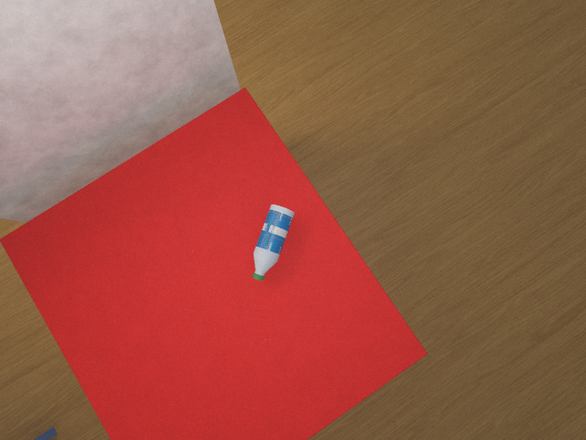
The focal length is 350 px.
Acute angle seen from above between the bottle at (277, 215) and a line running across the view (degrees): 71
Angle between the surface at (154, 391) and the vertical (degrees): 90
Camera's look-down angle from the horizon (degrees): 83
